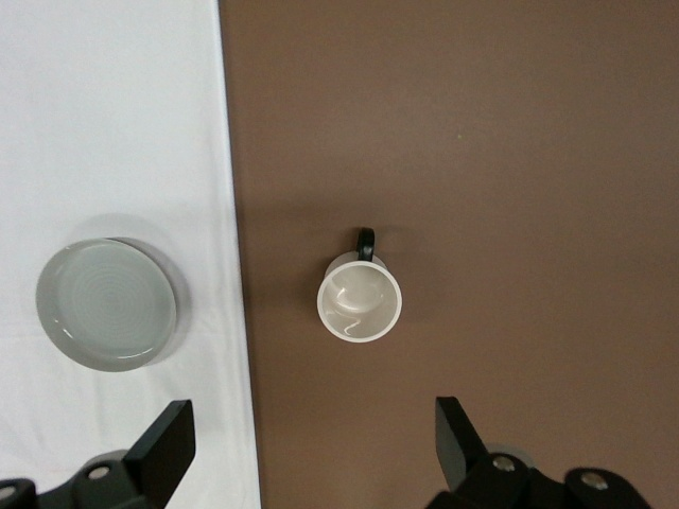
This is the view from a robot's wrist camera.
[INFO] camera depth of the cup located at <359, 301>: 21.5 inches
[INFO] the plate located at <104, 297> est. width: 7.3 inches
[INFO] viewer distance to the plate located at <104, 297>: 21.7 inches
